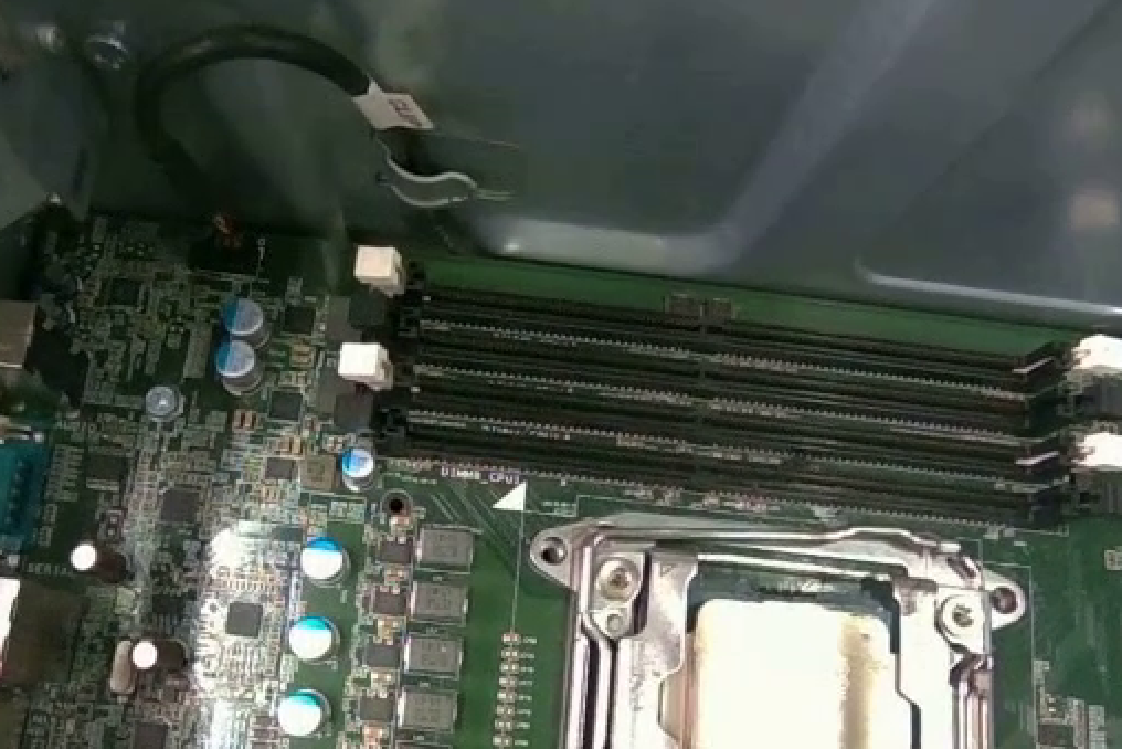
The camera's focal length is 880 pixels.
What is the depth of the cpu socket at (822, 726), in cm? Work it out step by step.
True span ≈ 8.4 cm
Edges: (567, 711), (990, 737)
Span in pixels = √((990 − 567)² + (737 − 711)²) = 424 px
Depth = focal length × true span / span in pixels = 880 × 8.4 / 424 = 17.4 cm
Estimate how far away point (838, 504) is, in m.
0.18
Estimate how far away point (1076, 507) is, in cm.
17.4
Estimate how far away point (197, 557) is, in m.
0.17
